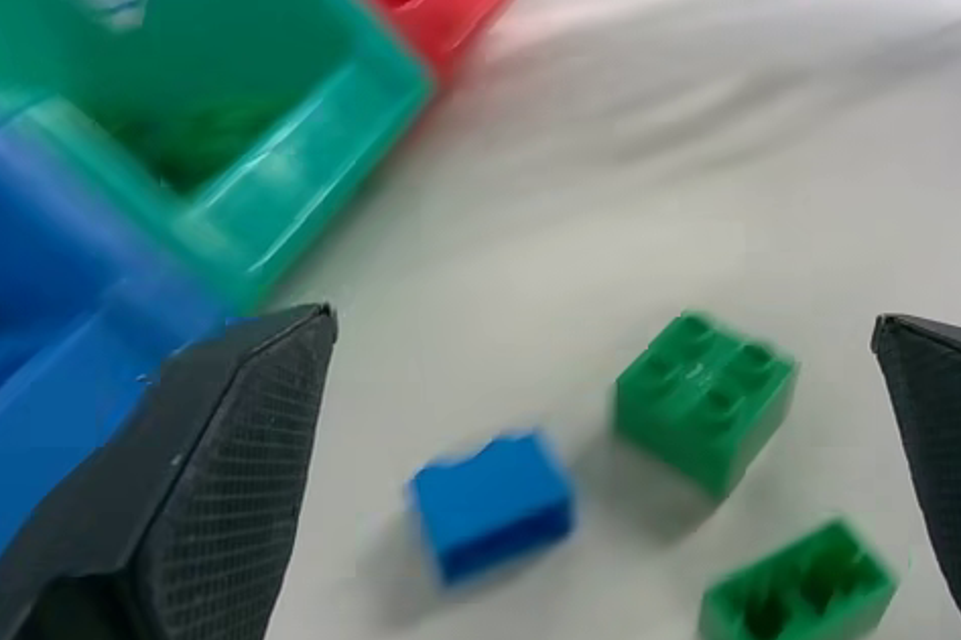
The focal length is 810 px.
A grasp on the blue block near 494,506 requires a jaw opening of about 1.2in.
